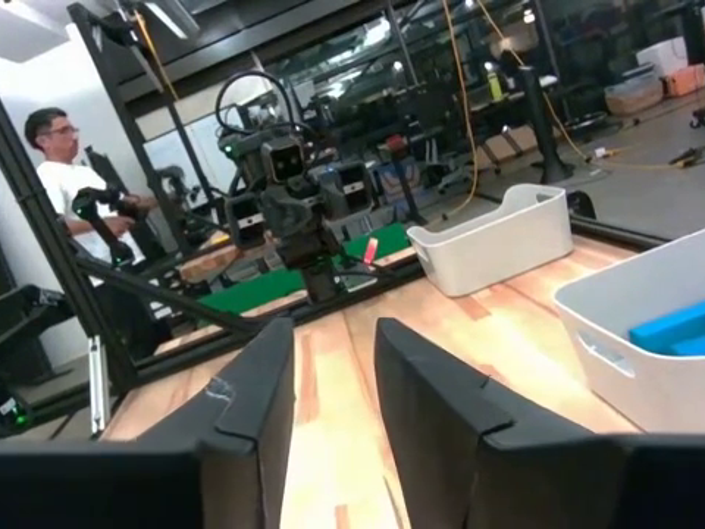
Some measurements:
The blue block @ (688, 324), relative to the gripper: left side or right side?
right
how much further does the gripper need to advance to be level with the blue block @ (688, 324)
22.4 cm
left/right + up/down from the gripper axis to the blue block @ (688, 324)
right 28.5 cm, down 11.4 cm
